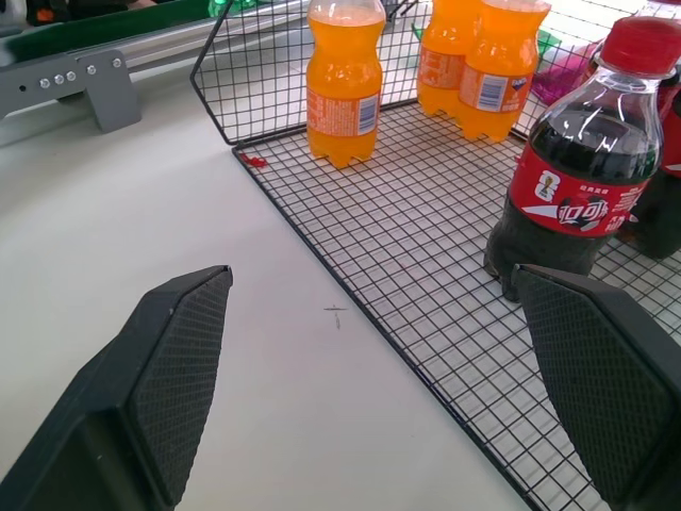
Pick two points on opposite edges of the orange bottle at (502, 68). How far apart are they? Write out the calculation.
Real size ≈ 5.9 cm
Edges: (467, 60), (532, 75)
Size in pixels = √((532 - 467)² + (75 - 60)²) = 67 px
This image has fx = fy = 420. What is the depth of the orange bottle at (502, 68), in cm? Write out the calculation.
Distance = focal length × real size / size in pixels = 420 × 5.9 / 67 = 37.0 cm
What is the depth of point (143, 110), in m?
0.45
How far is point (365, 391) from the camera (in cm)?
22.6
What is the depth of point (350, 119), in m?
0.34
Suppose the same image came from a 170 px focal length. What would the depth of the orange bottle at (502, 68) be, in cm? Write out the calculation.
Distance = focal length × real size / size in pixels = 170 × 5.9 / 67 = 15.0 cm
